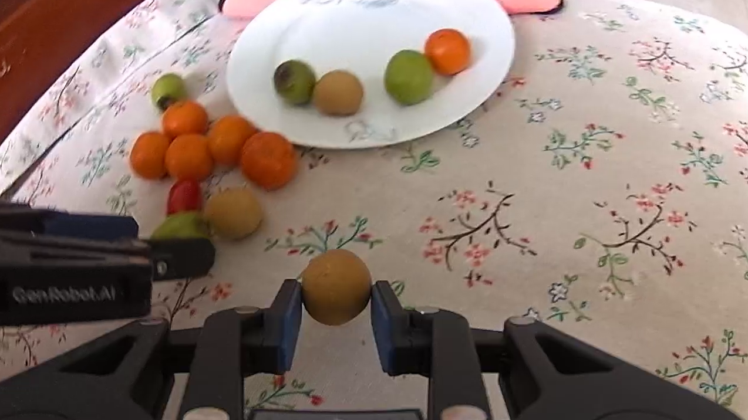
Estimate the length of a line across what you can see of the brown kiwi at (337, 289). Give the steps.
Actual span: about 2.4 cm
Opposite edges: (320, 255), (352, 319)
Span in the image = sqrt((352 - 320)^2 + (319 - 255)^2) = 72 px
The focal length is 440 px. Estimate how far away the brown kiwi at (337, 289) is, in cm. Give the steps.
Depth = focal length * actual span / span in the image = 440 * 2.4 / 72 = 14.7 cm
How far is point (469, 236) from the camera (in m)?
0.205
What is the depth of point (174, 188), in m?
0.248
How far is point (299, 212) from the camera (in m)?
0.236
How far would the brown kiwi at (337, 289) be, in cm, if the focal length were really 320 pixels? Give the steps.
Depth = focal length * actual span / span in the image = 320 * 2.4 / 72 = 10.7 cm
